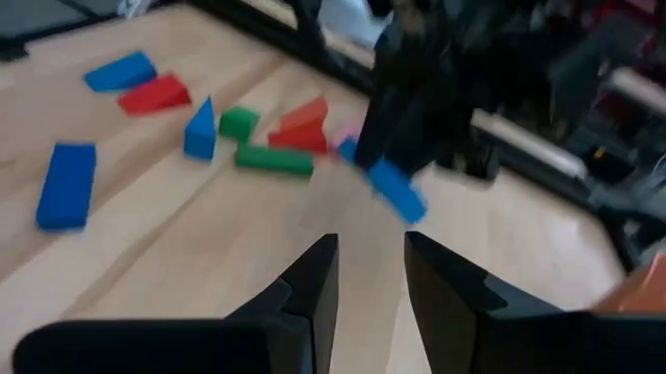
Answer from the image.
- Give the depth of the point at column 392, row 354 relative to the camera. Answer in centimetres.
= 24.8
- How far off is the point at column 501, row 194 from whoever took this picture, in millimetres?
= 468
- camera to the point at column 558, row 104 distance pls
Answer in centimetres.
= 19.1
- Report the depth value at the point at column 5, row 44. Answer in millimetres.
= 302
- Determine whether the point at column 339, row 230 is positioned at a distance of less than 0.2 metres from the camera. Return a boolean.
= False
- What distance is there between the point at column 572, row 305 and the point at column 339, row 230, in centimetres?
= 27.2
